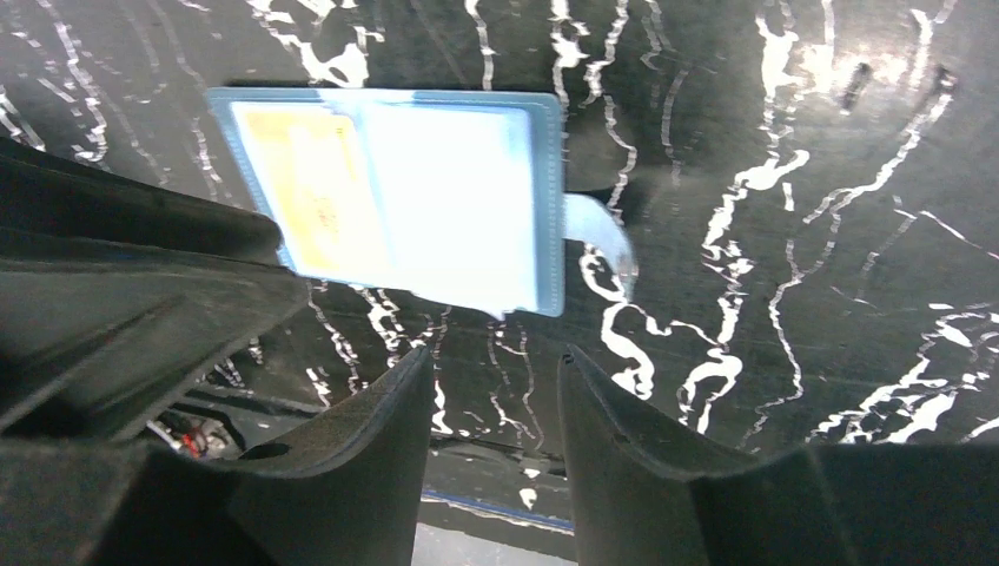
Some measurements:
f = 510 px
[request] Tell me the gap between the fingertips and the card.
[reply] Approximately 0.139 m.
